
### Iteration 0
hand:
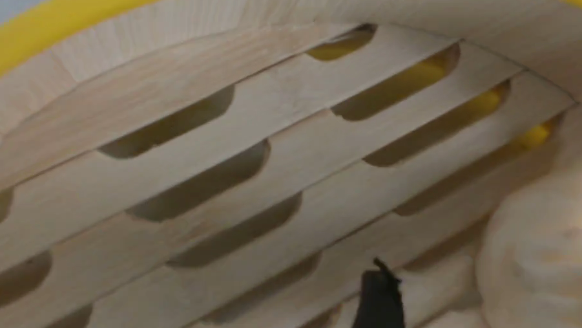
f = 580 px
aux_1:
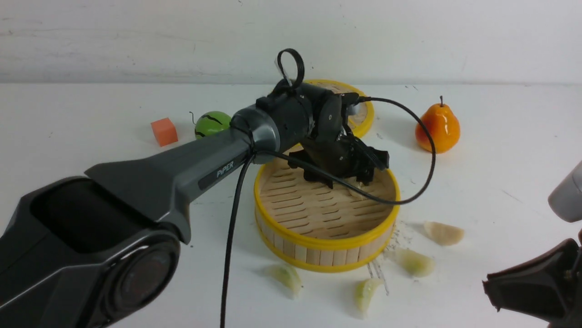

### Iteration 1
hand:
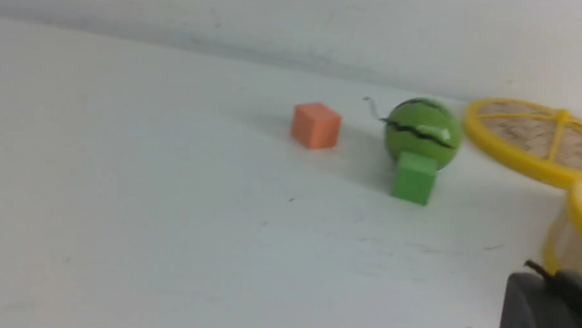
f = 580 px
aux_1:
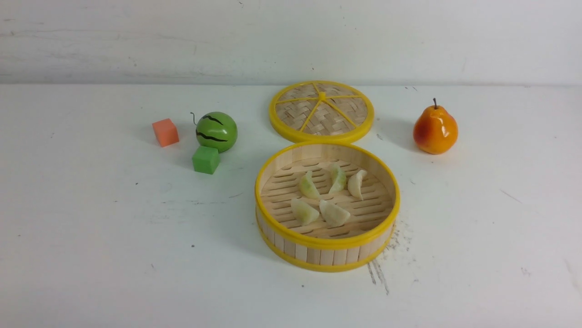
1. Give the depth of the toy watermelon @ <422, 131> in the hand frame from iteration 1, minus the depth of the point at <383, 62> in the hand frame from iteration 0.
0.412m
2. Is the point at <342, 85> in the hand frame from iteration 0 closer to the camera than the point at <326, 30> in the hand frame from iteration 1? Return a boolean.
True
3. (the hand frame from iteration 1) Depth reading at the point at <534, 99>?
0.843m
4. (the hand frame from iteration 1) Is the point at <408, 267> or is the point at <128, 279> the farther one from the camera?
The point at <408, 267>
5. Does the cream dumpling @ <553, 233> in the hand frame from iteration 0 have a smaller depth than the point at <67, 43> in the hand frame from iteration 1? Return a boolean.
True
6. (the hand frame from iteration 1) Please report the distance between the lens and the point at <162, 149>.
0.535m
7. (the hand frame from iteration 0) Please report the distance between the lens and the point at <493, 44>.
0.139m
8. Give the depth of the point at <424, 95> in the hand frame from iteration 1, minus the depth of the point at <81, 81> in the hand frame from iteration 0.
0.700m
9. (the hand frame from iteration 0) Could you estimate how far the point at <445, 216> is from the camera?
0.139m
